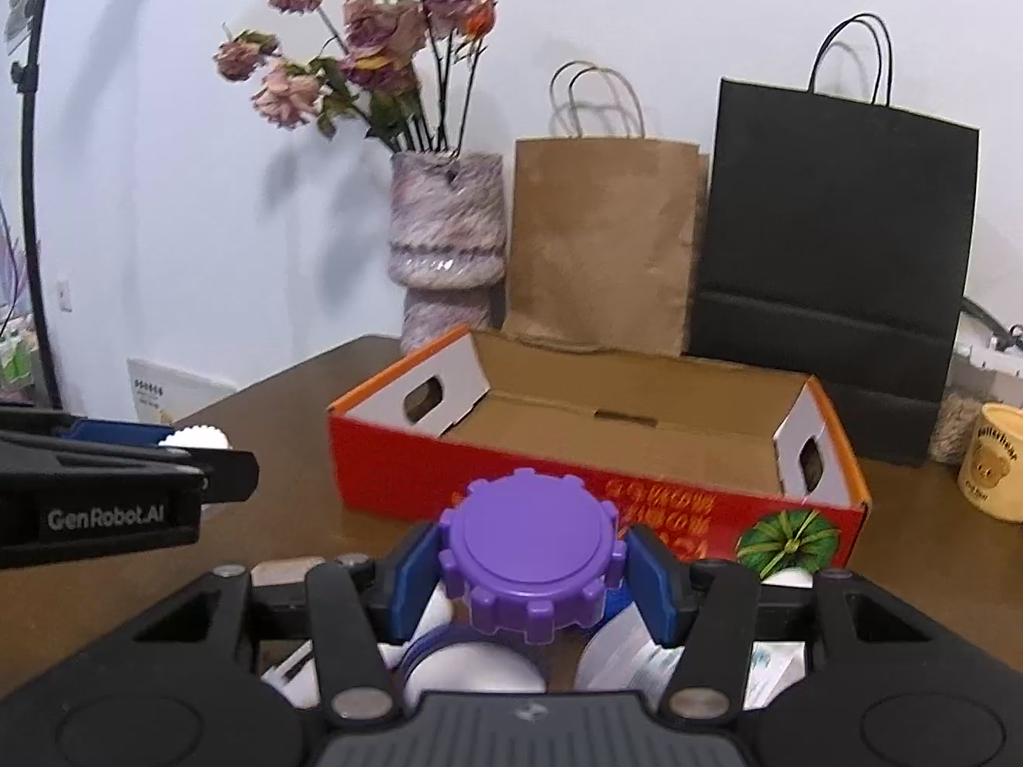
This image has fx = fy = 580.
Q1. distance from camera to the purple-lidded jar?
A1. It's roughly 13.7 cm from the lens.

Q2. Tell me the width of the purple-lidded jar in the real world.
A2. About 4.5 cm across.

